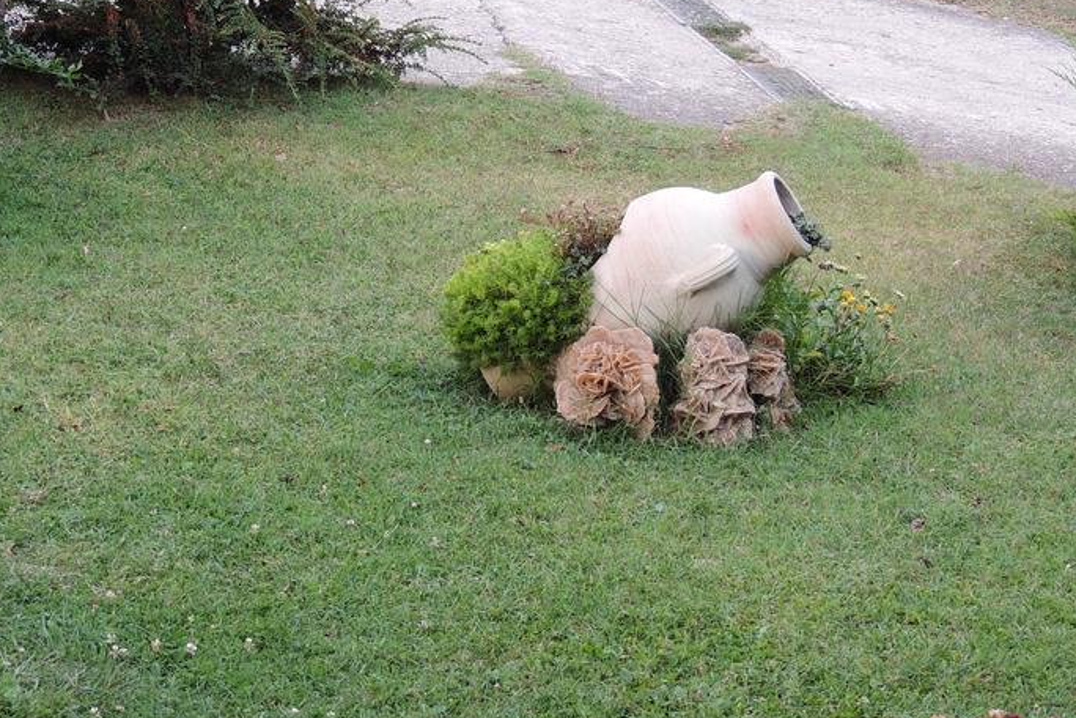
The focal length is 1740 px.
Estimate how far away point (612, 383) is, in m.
4.273
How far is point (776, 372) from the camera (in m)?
4.367
